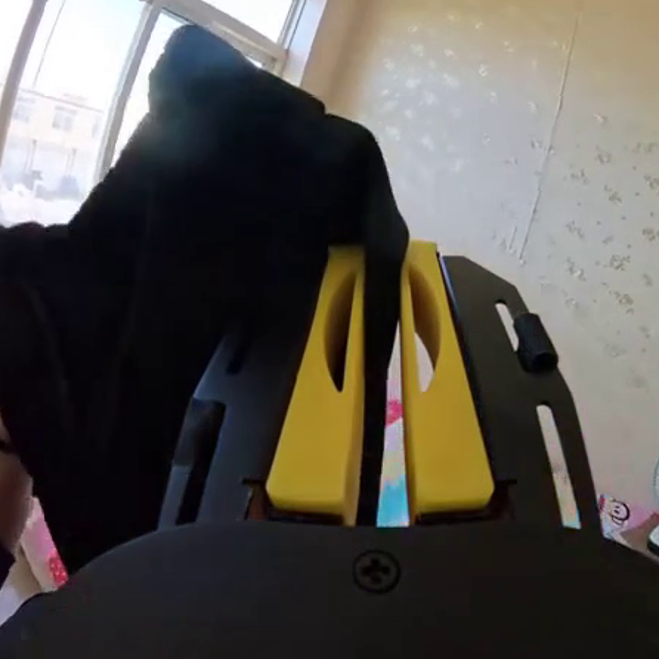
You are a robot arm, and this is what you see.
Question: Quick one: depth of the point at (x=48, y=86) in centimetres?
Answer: 136 cm

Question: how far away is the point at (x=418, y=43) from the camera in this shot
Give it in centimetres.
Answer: 192 cm

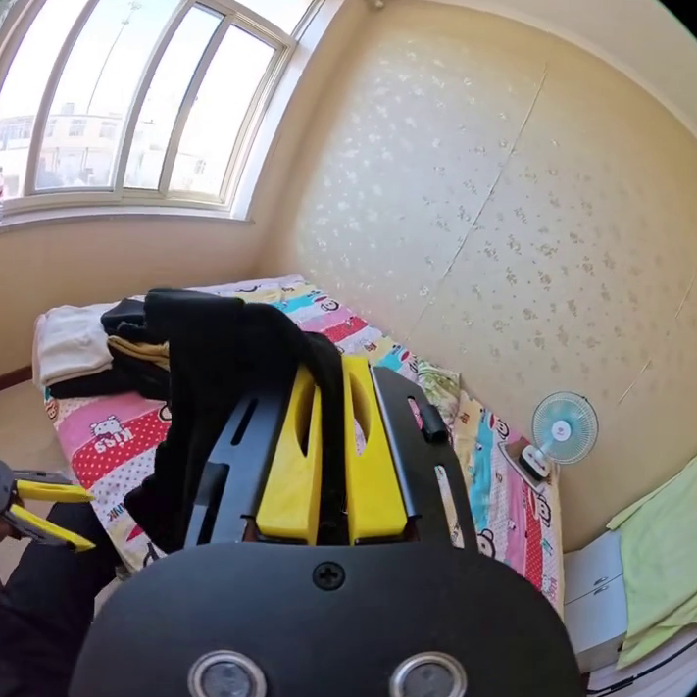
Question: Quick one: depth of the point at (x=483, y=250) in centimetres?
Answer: 143 cm

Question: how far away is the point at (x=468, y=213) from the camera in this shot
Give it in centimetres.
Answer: 142 cm

